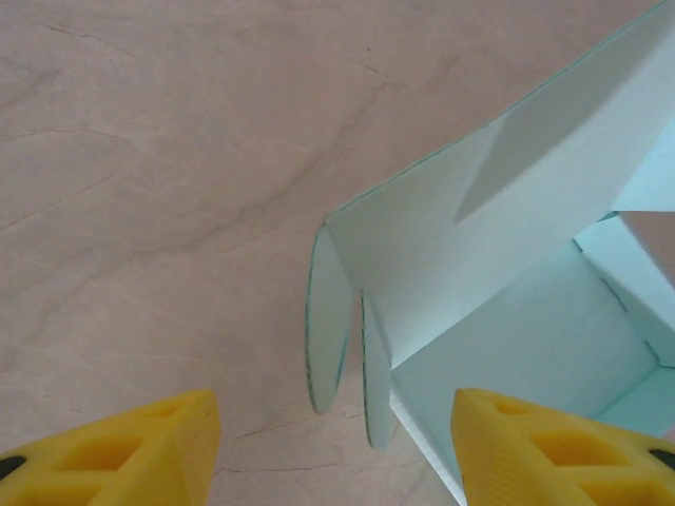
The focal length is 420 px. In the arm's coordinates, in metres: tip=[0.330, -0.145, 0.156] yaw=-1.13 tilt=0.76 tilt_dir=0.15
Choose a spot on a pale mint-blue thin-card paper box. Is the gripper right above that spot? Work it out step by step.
Pale mint-blue thin-card paper box: pixel (544, 327)
Going straight down, the gripper lands at: (267, 386)
Error right in the picture: about 0.172 m
Error up in the picture: about 0.032 m
Picture right, in the arm's axes = (cos(yaw), sin(yaw)) = (cos(-1.13), sin(-1.13)) = (0.427, -0.904)
Picture up, in the arm's axes = (-sin(yaw), cos(yaw)) = (0.904, 0.427)
Move = error right * picture right + error up * picture up = 0.172 * (0.427, -0.904) + 0.032 * (0.904, 0.427) = (0.102, -0.142) m
Goal = tip + move = (0.330, -0.145) + (0.102, -0.142) = (0.432, -0.287) m
Length of the move = sqrt(0.102^2 + (-0.142)^2) = 0.175 m
Lined up (within 0.02 m)? 0.175 >= 0.02, so no
